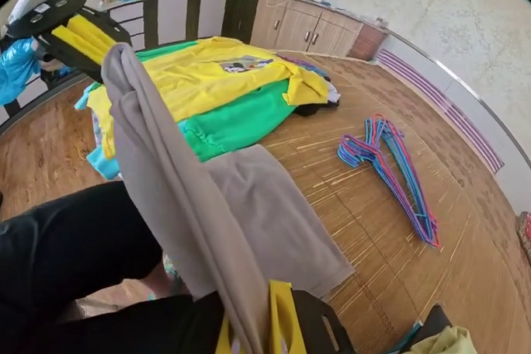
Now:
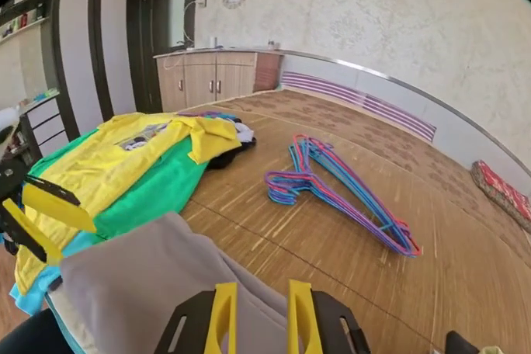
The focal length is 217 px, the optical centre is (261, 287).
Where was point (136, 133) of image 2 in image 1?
[234, 58]
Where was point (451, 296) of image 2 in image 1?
[449, 294]
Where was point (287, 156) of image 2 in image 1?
[362, 127]
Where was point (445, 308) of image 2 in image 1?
[440, 299]
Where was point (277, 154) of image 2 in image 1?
[354, 121]
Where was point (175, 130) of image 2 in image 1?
[277, 71]
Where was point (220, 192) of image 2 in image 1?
[300, 134]
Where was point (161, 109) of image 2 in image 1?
[252, 41]
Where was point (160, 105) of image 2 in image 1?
[249, 35]
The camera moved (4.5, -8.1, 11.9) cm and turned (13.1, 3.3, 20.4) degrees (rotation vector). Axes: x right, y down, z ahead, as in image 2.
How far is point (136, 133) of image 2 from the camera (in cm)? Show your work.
Match in image 1: (234, 58)
Lens distortion: too large to triangulate
Depth by eye ≈ 63.1 cm
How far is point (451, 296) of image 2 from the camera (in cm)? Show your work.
Match in image 1: (449, 294)
Lens distortion: too large to triangulate
Depth by eye ≈ 44.4 cm
